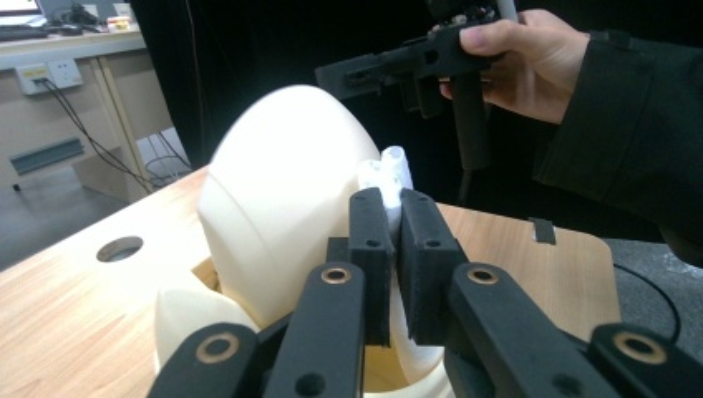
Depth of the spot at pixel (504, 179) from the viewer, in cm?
111.9 cm.
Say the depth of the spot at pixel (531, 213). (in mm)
1130 mm.
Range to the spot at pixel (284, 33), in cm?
131.7 cm.
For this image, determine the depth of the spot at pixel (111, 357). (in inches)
11.9 in.
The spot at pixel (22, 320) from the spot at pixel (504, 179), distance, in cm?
112.2 cm.
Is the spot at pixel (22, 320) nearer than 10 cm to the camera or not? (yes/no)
No.
